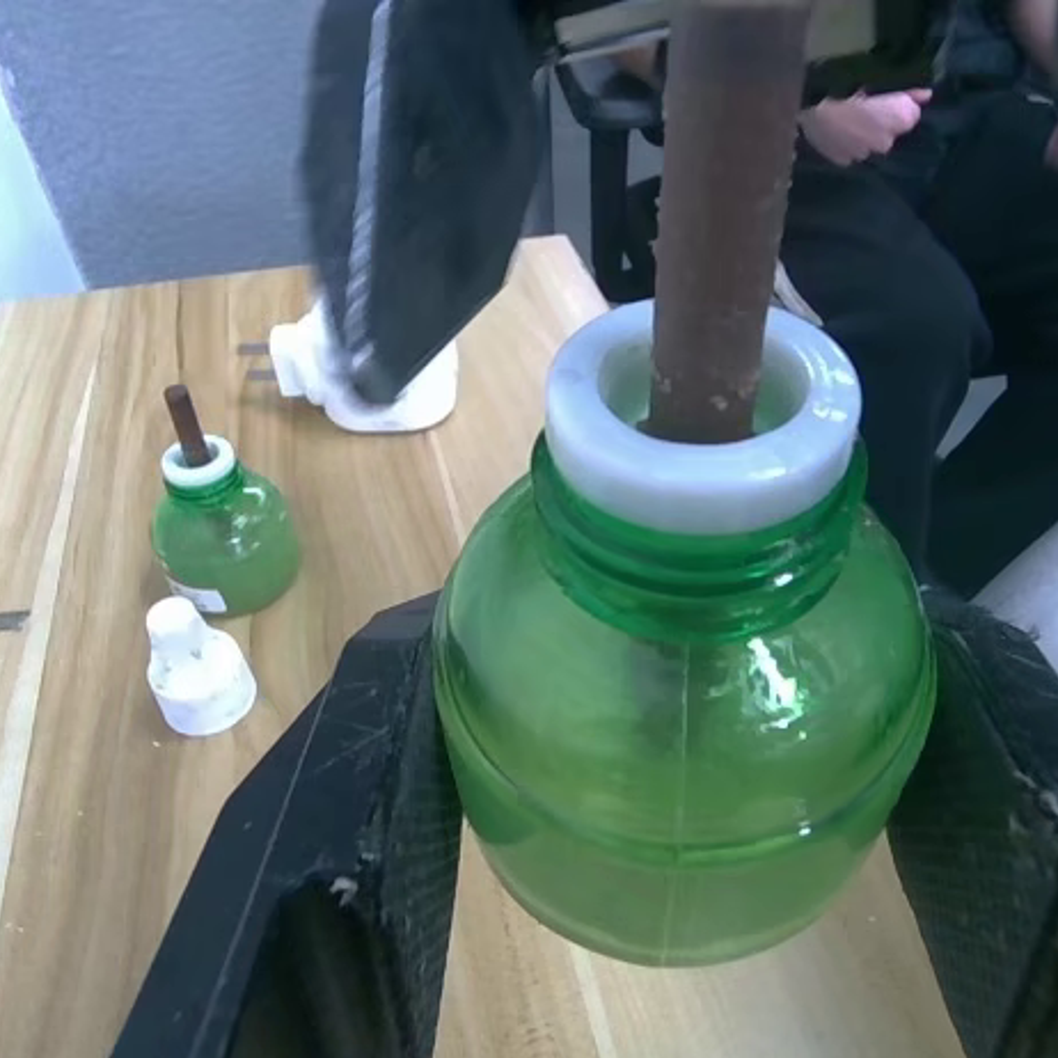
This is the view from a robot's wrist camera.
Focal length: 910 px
I'm curious how wide the squat translucent green bottle near (683, 713) is. -> 1.6 in
